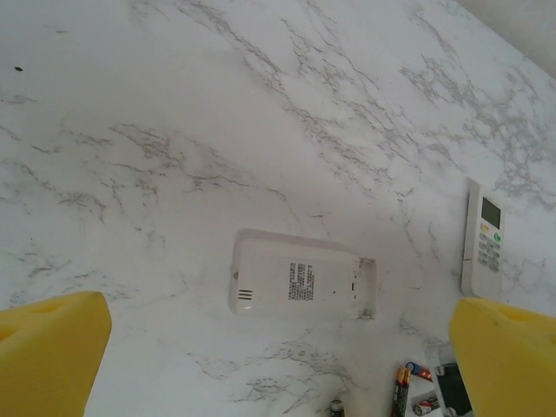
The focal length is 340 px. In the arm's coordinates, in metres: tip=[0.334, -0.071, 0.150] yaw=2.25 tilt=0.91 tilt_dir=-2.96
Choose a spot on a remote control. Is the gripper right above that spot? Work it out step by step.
Remote control: at (303, 280)
Spot straight below the gripper: (164, 300)
Error right in the picture ≈ 0.092 m
Error up in the picture ≈ 0.016 m
Picture right, in the arm's axes = (cos(yaw), sin(yaw)) = (cos(2.25), sin(2.25)) = (-0.628, 0.778)
Picture up, in the arm's axes = (-sin(yaw), cos(yaw)) = (-0.778, -0.628)
Move = error right × picture right + error up × picture up = 0.092 × (-0.628, 0.778) + 0.016 × (-0.778, -0.628) = (-0.070, 0.062) m
New position = tip + move = (0.334, -0.071) + (-0.070, 0.062) = (0.264, -0.009) m
Distance to move = √((-0.070)² + 0.062²) = 0.094 m
Lined up (within 0.02 m)? 0.094 ≥ 0.02, so no
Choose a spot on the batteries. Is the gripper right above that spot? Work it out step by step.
Batteries: at (401, 386)
Spot straight below the gripper: (164, 300)
Error right in the picture ≈ 0.201 m
Error up in the picture ≈ -0.070 m
Picture right, in the arm's axes = (cos(yaw), sin(yaw)) = (cos(2.25), sin(2.25)) = (-0.628, 0.778)
Picture up, in the arm's axes = (-sin(yaw), cos(yaw)) = (-0.778, -0.628)
Move = error right × picture right + error up × picture up = 0.201 × (-0.628, 0.778) + (-0.070) × (-0.778, -0.628) = (-0.072, 0.200) m
New position = tip + move = (0.334, -0.071) + (-0.072, 0.200) = (0.262, 0.129) m
Distance to move = √((-0.072)² + 0.200²) = 0.213 m
Lined up (within 0.02 m)? 0.213 ≥ 0.02, so no
